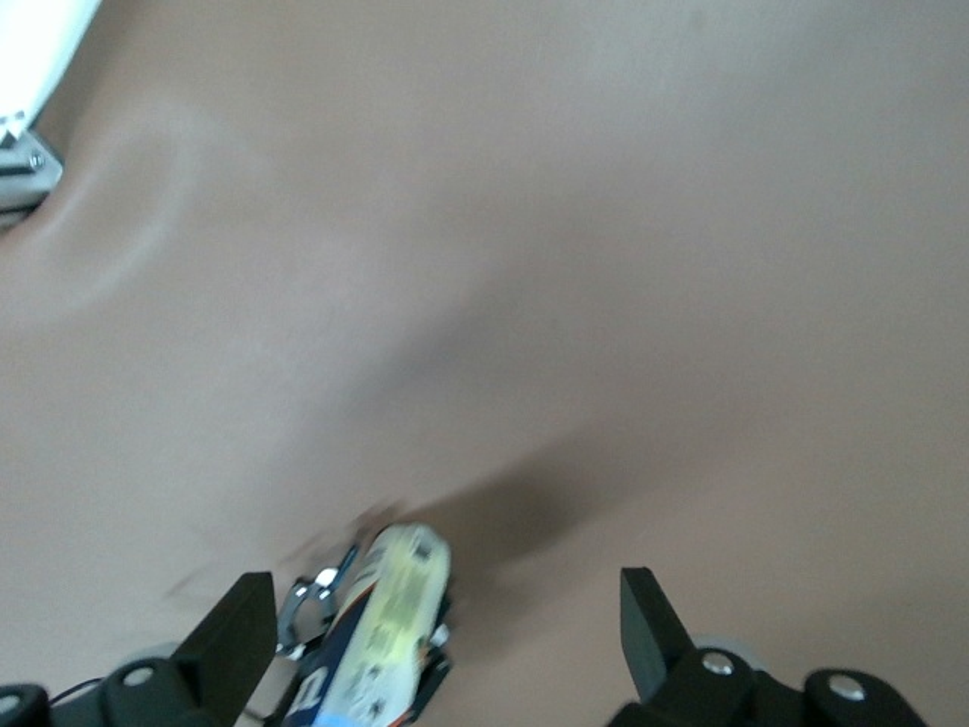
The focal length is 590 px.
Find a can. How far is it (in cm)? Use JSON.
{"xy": [382, 621], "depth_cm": 40.3}
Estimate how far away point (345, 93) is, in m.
0.395
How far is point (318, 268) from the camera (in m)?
0.444
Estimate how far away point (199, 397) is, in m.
0.494
